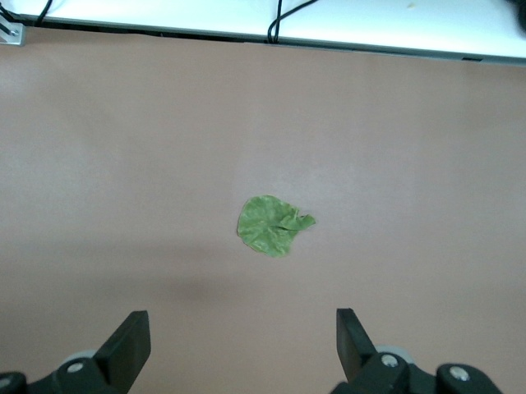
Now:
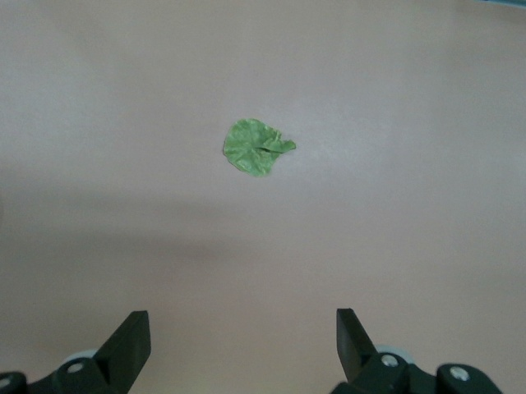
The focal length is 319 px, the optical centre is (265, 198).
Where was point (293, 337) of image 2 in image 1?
out of view
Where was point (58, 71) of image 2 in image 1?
[61, 159]
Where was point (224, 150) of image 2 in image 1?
[238, 231]
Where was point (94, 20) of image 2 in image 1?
[100, 107]
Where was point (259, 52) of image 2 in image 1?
[269, 127]
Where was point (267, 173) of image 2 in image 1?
[286, 253]
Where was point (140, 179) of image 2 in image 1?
[147, 267]
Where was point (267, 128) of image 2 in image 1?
[283, 204]
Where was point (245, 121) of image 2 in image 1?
[259, 199]
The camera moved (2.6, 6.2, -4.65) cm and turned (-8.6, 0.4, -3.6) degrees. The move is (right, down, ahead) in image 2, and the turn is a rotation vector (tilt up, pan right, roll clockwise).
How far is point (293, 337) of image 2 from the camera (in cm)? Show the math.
Match in image 1: out of view, so can't triangulate
Depth by eye ≈ 67.0 cm
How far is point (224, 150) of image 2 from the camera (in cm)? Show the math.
Match in image 1: (238, 231)
Lens distortion: small
Without the rotation = (238, 231) rotated by (8.6, -0.4, 3.6) degrees = (235, 181)
Disparity in y = 181 - 150 = 31 px
Pixels from centre = 181 - 198 = -17 px
Depth = (focal length * move down - pixels from centre * move ahead) / disparity = (319 * 6.2 - (-17) * (-4.65)) / 31 = (1977.8 - 79.05) / 31 = 1898.75 / 31 = 61.2 cm
